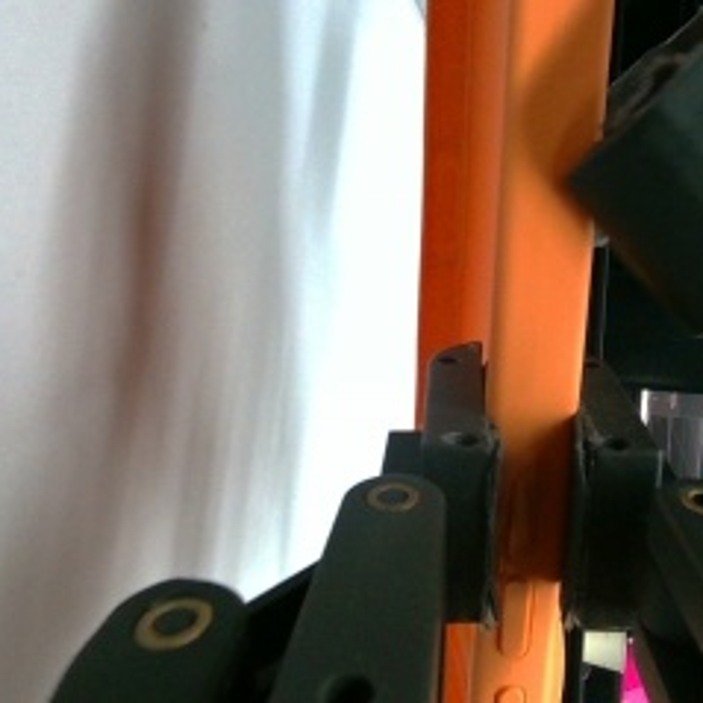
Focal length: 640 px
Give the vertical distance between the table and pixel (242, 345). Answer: It's 0 cm up.
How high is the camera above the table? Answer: The camera is at 9 cm.
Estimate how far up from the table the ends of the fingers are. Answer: The drop is 7 cm.
